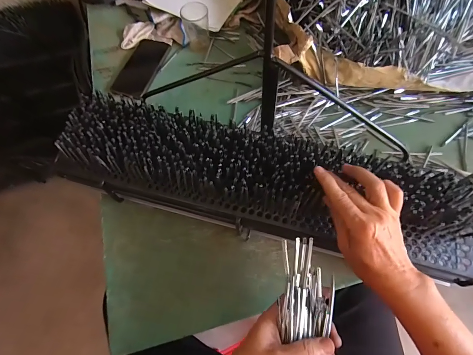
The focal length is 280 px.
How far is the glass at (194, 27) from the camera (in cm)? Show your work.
Edges: (194, 1), (196, 52)
Physical size ≈ 11.2 cm
Size in the image = sqrt((196 - 194)^2 + (52 - 1)^2) = 51 px
Distance from the camera = focal length * physical size / size in the image = 280 * 11.2 / 51 = 61.5 cm
